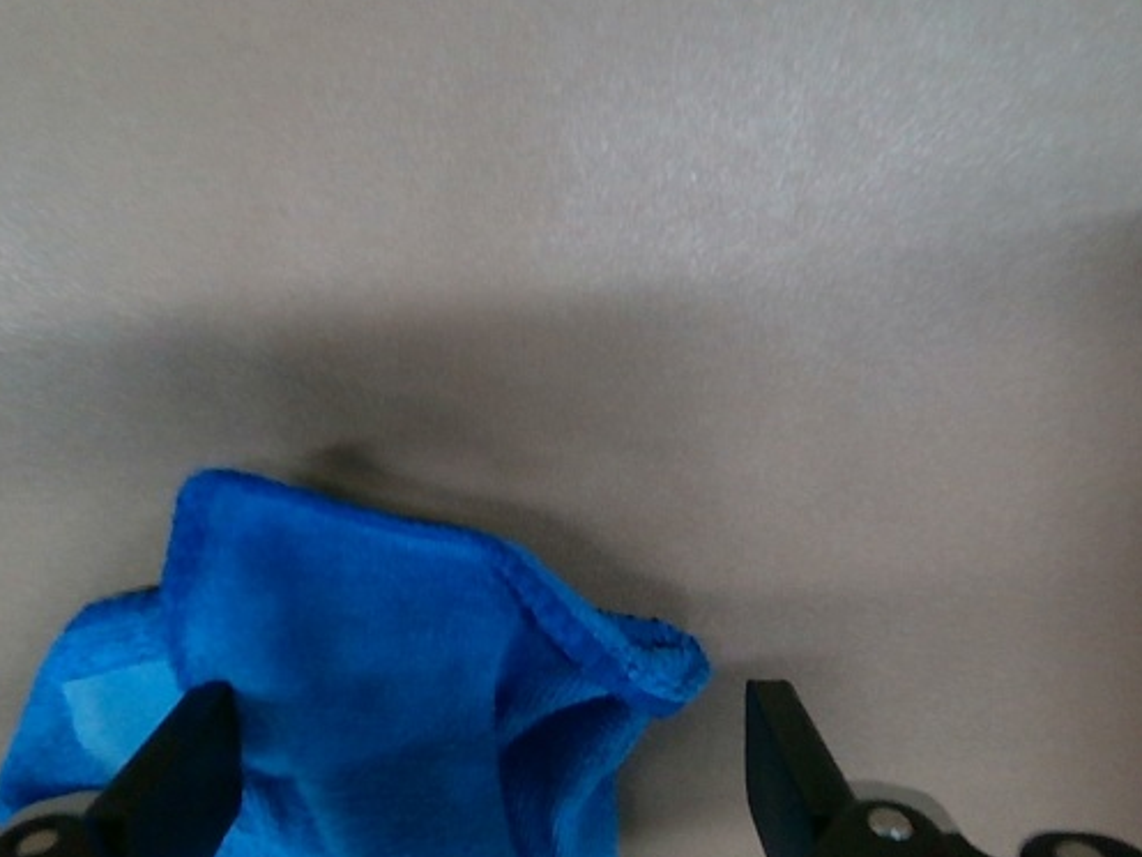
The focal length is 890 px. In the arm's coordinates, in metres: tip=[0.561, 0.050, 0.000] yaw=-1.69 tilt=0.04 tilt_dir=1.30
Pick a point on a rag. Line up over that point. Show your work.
Rag: at (371, 733)
Going straight down, the gripper lands at: (492, 703)
Gap right in the image ≈ -0.018 m
Gap up in the image ≈ 0.005 m, ignoring height (the point only appears below the landing spot because of the viewpoint)
Image right, in the arm's axes = (cos(yaw), sin(yaw)) = (cos(-1.69), sin(-1.69)) = (-0.119, -0.993)
Image up, in the arm's axes = (-sin(yaw), cos(yaw)) = (0.993, -0.119)
Move = gap right × image right + gap up × image up = -0.018 × (-0.119, -0.993) + 0.005 × (0.993, -0.119) = (0.007, 0.017) m
Goal = tip + move = (0.561, 0.050) + (0.007, 0.017) = (0.568, 0.067) m
Length of the move = √(0.007² + 0.017²) = 0.018 m
Already lined up (within 0.02 m)? 0.018 < 0.02, so yes
